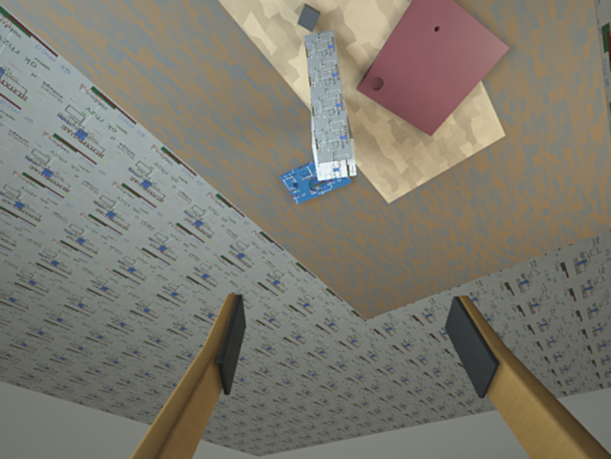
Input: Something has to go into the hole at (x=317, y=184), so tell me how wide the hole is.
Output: 38 mm
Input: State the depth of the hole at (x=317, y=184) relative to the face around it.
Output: 8 mm
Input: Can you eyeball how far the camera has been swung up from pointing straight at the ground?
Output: 42°
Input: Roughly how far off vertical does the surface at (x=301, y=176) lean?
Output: 90°
